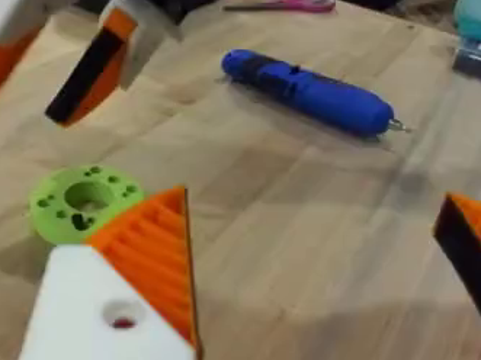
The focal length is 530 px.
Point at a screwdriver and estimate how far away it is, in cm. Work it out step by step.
Location: (330, 100)
Endpoints: (223, 57), (408, 131)
Apparent size = sqrt((408 - 223)^2 + (131 - 57)^2) = 199 px
Physical size: about 22.7 cm
Depth = focal length * physical size / apparent size = 530 * 22.7 / 199 = 60.5 cm
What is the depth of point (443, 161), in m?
0.552
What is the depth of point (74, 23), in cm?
72.8
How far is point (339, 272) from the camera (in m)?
0.405
